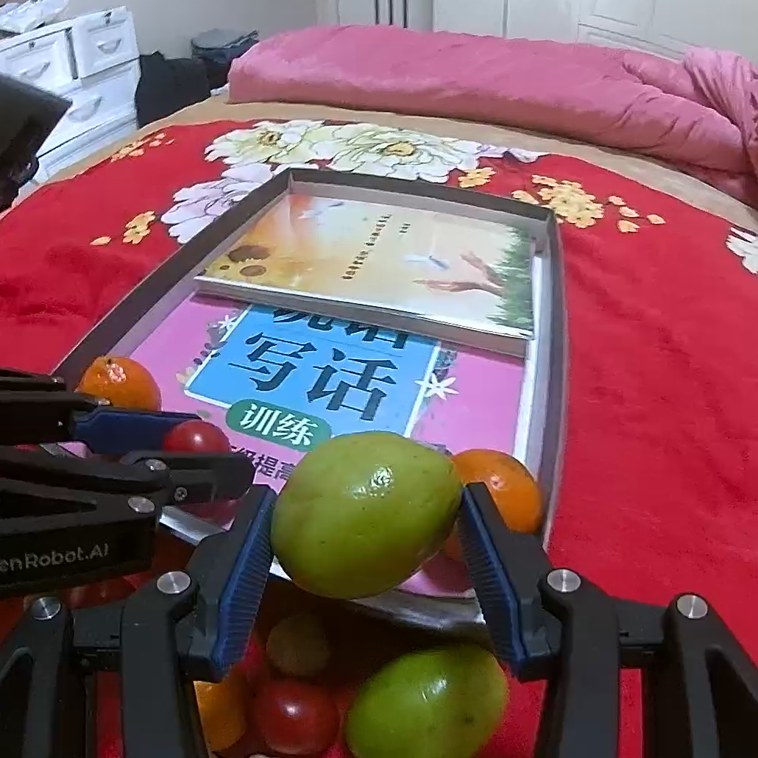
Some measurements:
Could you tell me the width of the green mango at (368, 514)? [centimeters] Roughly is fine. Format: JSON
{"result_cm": 4}
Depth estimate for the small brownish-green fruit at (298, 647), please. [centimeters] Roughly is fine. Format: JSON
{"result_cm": 13}
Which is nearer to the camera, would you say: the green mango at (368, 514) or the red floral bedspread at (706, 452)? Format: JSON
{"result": "green mango"}
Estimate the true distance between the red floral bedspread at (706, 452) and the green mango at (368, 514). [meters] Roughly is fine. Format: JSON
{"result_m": 0.19}
